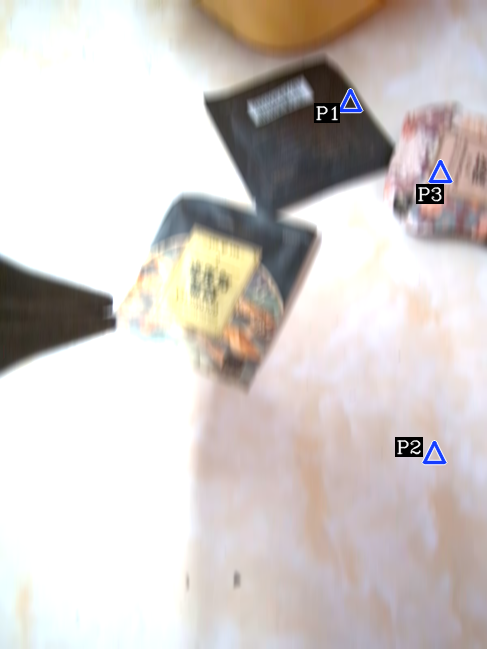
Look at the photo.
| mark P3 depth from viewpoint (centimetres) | 13.7 |
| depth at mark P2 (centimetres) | 12.6 |
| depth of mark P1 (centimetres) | 15.7 |
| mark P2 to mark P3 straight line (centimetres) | 13.9 |
